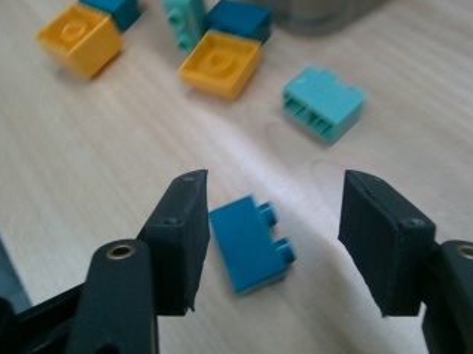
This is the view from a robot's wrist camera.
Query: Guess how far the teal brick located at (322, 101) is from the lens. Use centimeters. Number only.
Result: 13.9
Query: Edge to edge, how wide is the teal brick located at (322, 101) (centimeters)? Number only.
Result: 3.3
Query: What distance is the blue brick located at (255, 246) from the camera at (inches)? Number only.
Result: 4.5
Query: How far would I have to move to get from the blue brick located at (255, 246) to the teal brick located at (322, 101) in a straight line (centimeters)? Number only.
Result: 6.8
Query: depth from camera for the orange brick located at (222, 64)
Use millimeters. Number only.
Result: 168
